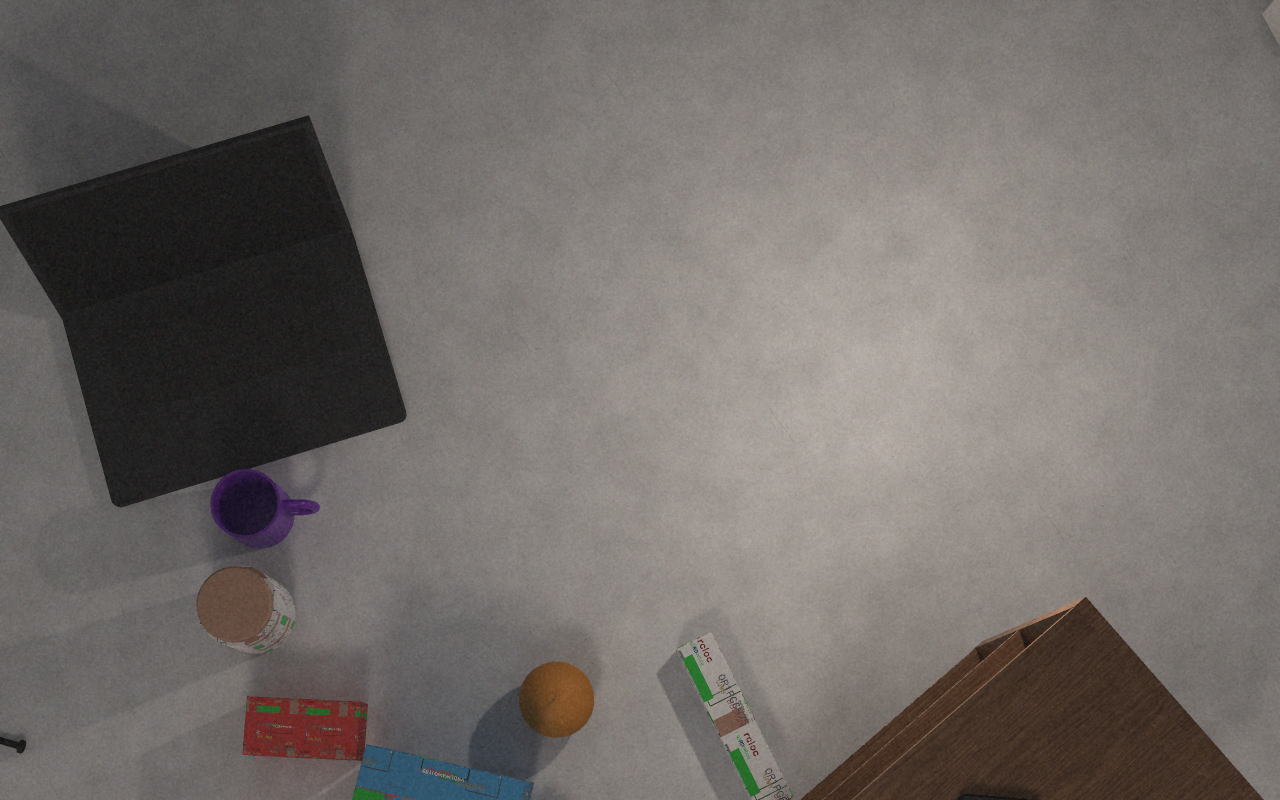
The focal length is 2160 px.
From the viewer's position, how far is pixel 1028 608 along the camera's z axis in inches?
97.12

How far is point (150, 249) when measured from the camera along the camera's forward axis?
2.448 metres

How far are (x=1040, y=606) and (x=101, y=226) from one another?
1139 mm

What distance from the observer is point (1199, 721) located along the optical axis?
2445 mm

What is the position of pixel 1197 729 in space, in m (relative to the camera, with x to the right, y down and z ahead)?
(0.487, 0.288, 1.890)

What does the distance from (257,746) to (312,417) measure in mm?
382

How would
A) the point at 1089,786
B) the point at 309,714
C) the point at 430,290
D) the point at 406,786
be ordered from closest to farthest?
the point at 1089,786 → the point at 406,786 → the point at 309,714 → the point at 430,290

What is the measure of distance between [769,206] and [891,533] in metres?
0.411

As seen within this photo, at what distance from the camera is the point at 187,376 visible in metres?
2.495

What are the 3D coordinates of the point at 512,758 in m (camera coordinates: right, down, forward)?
(-0.144, 0.404, 2.432)

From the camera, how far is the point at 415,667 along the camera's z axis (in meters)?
2.450

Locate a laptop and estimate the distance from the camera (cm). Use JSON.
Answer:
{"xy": [212, 309], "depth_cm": 251.1}

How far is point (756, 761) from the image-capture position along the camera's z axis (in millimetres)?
2395

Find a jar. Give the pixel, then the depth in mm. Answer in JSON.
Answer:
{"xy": [245, 609], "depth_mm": 2307}

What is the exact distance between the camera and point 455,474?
2.490m

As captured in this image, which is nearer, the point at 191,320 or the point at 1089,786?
the point at 1089,786

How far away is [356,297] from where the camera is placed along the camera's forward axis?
251.4 cm

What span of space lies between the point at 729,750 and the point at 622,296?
1.772ft

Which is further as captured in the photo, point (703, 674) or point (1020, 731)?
point (703, 674)
